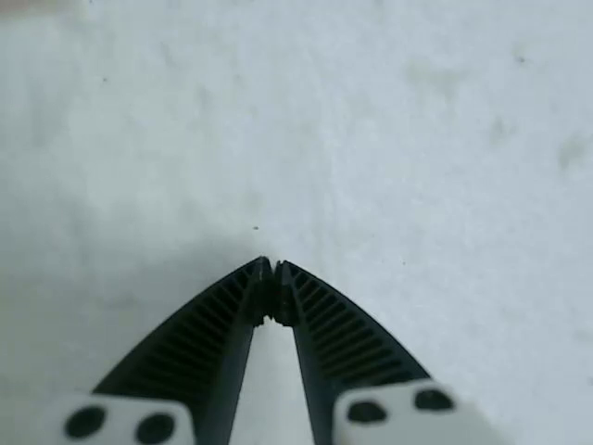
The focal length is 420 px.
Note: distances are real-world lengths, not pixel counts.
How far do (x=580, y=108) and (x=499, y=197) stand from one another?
0.047 metres

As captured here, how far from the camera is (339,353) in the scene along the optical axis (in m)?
0.090

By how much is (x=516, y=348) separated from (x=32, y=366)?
154 mm

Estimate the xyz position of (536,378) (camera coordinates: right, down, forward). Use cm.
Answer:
(8.6, 5.7, 14.8)

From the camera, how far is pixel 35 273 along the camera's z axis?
12.0cm

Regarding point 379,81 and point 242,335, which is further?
point 379,81

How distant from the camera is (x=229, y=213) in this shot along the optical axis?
0.427 ft

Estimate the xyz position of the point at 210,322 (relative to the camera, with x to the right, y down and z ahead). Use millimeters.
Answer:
(-19, 25, 101)

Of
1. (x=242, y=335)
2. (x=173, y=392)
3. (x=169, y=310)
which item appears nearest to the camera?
(x=173, y=392)

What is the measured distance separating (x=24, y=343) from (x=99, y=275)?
27mm

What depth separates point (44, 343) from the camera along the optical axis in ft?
0.395

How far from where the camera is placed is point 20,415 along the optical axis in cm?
11.9

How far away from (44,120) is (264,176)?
0.065 metres

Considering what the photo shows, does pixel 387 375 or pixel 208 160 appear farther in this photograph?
pixel 208 160

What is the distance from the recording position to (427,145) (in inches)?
5.60

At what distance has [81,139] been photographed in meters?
0.123

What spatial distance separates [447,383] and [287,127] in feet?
0.328

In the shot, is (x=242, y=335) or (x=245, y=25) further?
(x=245, y=25)

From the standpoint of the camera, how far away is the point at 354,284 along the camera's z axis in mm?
137

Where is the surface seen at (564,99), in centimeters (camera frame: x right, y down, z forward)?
(9.9, -4.2, 15.2)

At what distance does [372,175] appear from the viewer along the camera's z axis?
139 millimetres

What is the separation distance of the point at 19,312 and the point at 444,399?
113 millimetres

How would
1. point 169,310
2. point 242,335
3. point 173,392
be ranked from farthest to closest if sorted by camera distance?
point 169,310 → point 242,335 → point 173,392
